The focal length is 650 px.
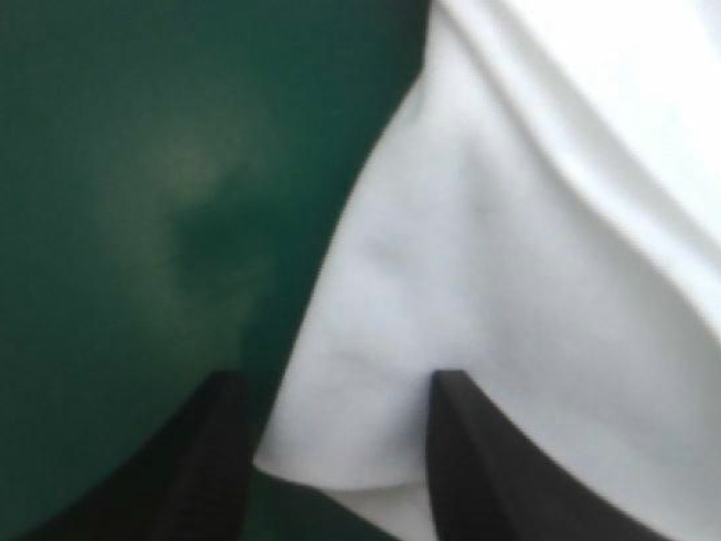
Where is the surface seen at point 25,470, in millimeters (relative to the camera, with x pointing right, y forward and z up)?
(-68, 134, -41)

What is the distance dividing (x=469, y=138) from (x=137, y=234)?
57 millimetres

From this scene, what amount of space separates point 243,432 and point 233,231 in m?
0.033

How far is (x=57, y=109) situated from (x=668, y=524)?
126 millimetres

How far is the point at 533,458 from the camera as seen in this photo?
88mm

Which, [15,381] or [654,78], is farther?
[15,381]

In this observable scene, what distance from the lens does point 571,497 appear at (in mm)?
79

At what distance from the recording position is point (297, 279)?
0.111m

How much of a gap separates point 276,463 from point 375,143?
64 mm

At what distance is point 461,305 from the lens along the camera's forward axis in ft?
0.360

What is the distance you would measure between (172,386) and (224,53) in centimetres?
6.0

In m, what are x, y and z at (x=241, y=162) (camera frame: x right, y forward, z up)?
(-0.019, 0.103, 0.017)

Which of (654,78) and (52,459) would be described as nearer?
(654,78)

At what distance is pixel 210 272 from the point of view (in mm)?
112

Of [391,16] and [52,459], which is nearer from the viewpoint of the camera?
[391,16]

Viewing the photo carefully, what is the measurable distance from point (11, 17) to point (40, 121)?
0.016 m

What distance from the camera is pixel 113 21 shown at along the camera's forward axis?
0.097 meters

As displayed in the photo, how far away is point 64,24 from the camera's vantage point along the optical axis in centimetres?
9.8

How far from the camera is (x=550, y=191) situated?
99mm

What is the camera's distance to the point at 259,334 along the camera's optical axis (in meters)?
0.116

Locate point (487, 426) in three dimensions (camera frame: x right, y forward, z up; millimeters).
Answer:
(18, 96, -22)
